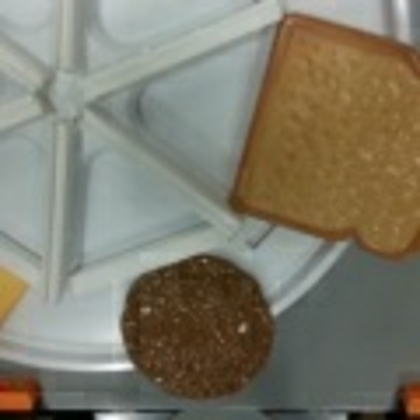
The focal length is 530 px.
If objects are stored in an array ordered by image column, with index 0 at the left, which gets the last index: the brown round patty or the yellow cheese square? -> The brown round patty.
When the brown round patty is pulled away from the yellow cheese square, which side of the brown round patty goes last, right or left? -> Left.
